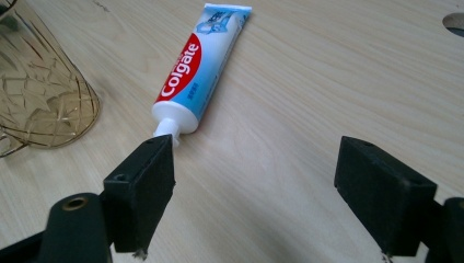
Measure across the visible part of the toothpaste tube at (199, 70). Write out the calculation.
Real size ≈ 4.0 cm
Opposite edges: (177, 60), (219, 79)
Size in the image = √((219 − 177)² + (79 − 60)²) = 46 px
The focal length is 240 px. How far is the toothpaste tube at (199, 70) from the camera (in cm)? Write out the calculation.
Distance = focal length × real size / size in the image = 240 × 4.0 / 46 = 20.9 cm
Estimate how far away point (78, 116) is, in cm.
20.1
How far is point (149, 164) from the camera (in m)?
0.075
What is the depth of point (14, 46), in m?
0.149
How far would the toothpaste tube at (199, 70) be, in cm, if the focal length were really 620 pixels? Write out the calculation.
Distance = focal length × real size / size in the image = 620 × 4.0 / 46 = 53.9 cm
